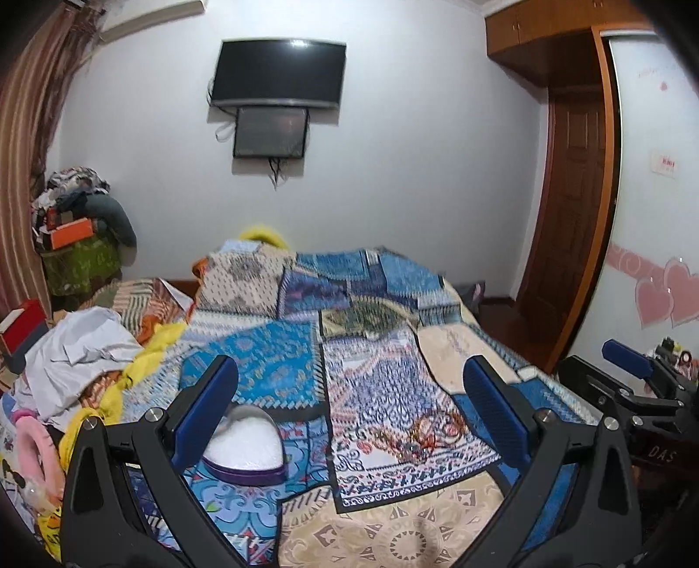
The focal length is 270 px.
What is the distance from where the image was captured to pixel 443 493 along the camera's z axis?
0.17 meters

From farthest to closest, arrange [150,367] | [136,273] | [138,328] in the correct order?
[136,273]
[138,328]
[150,367]

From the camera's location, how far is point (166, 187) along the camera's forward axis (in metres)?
1.25

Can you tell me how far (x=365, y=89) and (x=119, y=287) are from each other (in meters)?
1.64

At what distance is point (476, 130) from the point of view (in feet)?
4.95

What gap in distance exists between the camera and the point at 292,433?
289 millimetres

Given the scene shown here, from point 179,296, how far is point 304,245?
0.85m

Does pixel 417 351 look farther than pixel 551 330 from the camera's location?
No

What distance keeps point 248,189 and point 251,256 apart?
2.782 ft

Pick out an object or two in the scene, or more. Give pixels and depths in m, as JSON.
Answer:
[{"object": "open heart-shaped box", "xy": [245, 450], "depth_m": 0.233}, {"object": "patterned bedspread", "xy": [376, 393], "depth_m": 0.313}, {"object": "wooden door", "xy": [568, 197], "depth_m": 1.392}, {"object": "wall TV", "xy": [280, 74], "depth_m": 1.101}]

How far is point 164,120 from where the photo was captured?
1.08 metres

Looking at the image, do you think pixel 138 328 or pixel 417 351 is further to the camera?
pixel 138 328

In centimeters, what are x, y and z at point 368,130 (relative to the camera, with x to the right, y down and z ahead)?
(10.6, -88.9, 139.5)

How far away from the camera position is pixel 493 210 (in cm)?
177.8

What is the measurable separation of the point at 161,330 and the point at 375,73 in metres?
1.67

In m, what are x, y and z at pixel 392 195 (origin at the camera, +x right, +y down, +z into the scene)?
(0.259, -0.538, 1.586)

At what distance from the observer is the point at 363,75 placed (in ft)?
4.08

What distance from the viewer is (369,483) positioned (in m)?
0.20
